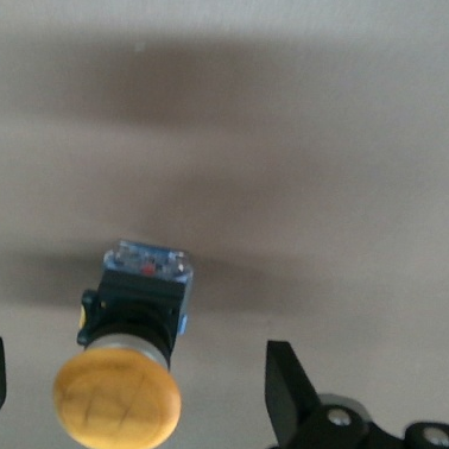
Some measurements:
Prompt: How much space is there between your fingertips and the yellow button? Measure in centimetres. Just the number.
Response: 3.2

